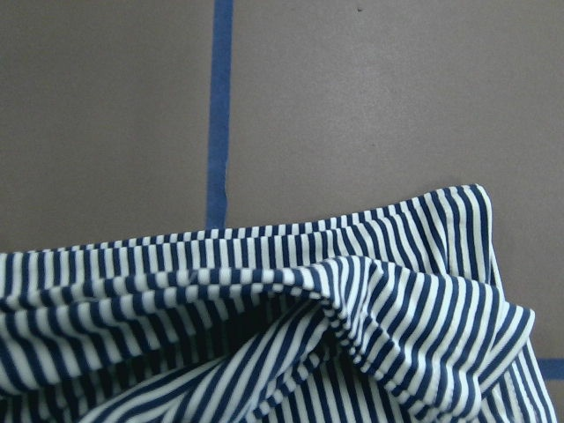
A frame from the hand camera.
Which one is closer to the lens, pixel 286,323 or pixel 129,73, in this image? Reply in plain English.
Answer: Measured from the camera, the closer of pixel 286,323 and pixel 129,73 is pixel 286,323.
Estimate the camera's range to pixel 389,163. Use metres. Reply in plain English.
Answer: Pixel 389,163 sits 0.205 m from the camera.
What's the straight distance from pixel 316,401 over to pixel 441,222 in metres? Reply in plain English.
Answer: From pixel 316,401 to pixel 441,222 it is 0.102 m.
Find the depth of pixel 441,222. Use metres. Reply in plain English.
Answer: Pixel 441,222 sits 0.199 m from the camera.
